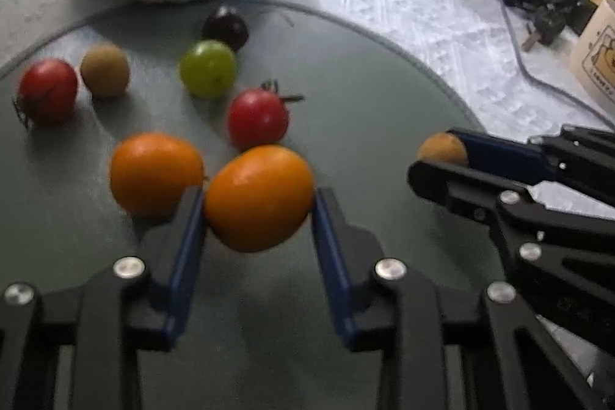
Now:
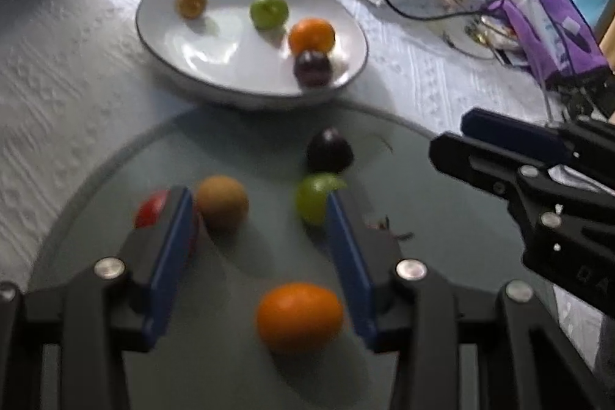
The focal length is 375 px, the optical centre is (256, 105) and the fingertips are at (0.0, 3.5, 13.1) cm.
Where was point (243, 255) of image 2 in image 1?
[121, 121]
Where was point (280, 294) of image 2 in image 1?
[135, 142]
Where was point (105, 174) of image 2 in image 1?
[15, 63]
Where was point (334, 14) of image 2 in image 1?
out of view
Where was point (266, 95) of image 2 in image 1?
out of view
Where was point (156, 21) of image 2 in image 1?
out of view
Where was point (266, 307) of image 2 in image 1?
[121, 158]
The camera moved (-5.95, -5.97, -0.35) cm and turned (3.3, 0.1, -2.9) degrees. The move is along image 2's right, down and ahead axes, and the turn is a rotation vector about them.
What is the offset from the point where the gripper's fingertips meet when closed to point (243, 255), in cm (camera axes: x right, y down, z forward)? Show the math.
Same point in image 1: (121, 121)
Lens distortion: small
Without the rotation = (121, 121) rotated by (-3.3, -0.1, 2.9) degrees = (119, 136)
Disparity in x = 119 - 243 = -124 px
Pixels from centre = 119 - 256 = -137 px
Depth = (focal length * move right - pixels from centre * move ahead) / disparity = (375 * (-5.95) - (-137) * (-0.35)) / (-124) = (-2231.25 - 47.95) / (-124) = -2279.2 / (-124) = 18.4 cm
Right of the camera: about -0.7 cm
Down from the camera: about 7.8 cm
From the fingertips = (right, down, depth) - fingertips = (-0.7, 7.8, 18.4) - (0.0, 3.5, 13.1) = (-0.7, 4.3, 5.3) cm
Between the fingers? no
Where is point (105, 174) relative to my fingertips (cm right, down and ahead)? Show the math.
Same point in image 1: (15, 63)
Lens distortion: too large to triangulate
Depth: about 19.4 cm
Right of the camera: about -8.4 cm
Down from the camera: about 3.8 cm
From the fingertips = (right, down, depth) - fingertips = (-8.4, 3.8, 19.4) - (0.0, 3.5, 13.1) = (-8.4, 0.3, 6.3) cm
Between the fingers? no
